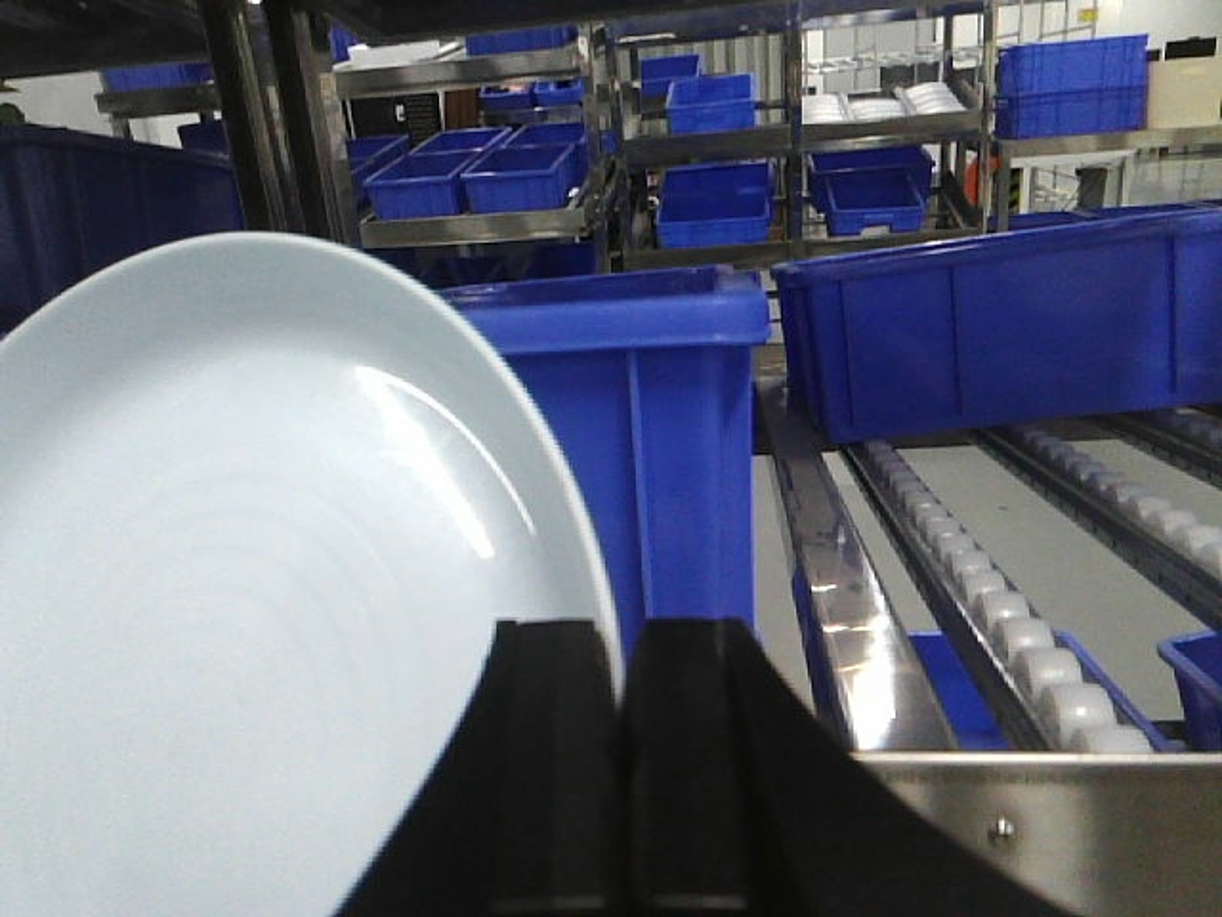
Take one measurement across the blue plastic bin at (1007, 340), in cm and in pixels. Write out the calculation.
Physical size ≈ 17.6 cm
Endpoints: (996, 235), (1017, 421)
Size in pixels = √((1017 − 996)² + (421 − 235)²) = 187 px
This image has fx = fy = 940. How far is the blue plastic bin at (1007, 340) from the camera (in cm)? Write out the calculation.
Distance = focal length × physical size ÷ size in pixels = 940 × 17.6 ÷ 187 = 88.5 cm
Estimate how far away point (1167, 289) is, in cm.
84.6
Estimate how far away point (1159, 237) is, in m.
0.835
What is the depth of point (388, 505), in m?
0.179
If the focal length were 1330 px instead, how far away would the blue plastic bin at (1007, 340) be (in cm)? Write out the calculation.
Distance = focal length × physical size ÷ size in pixels = 1330 × 17.6 ÷ 187 = 125.2 cm
